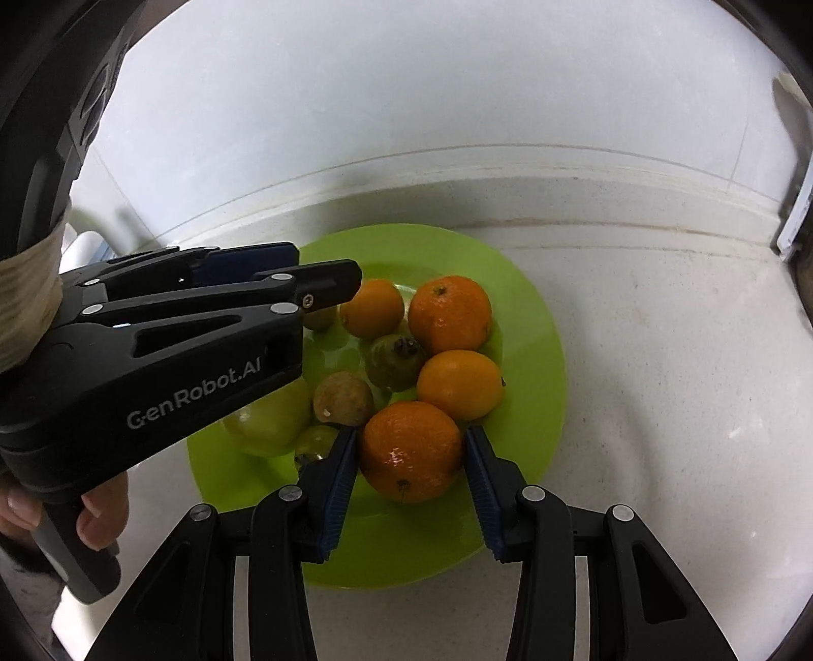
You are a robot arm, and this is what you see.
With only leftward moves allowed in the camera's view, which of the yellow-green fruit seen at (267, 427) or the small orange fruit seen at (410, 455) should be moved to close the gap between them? the small orange fruit
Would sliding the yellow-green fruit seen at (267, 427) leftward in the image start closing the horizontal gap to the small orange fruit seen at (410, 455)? no
